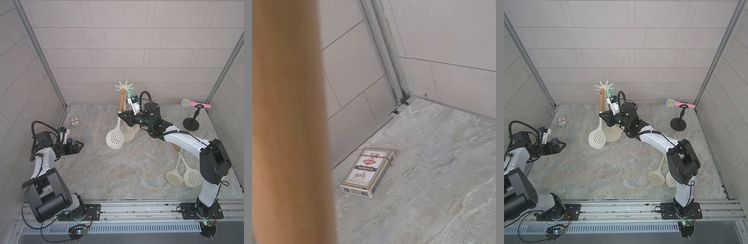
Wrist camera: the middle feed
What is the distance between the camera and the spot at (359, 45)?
66.4 centimeters
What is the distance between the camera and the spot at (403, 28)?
62.4 centimeters
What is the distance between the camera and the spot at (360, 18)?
65.1 centimeters
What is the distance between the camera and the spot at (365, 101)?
70.5 centimeters
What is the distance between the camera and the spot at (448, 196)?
48.2 centimeters
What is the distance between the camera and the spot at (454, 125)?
59.7 centimeters
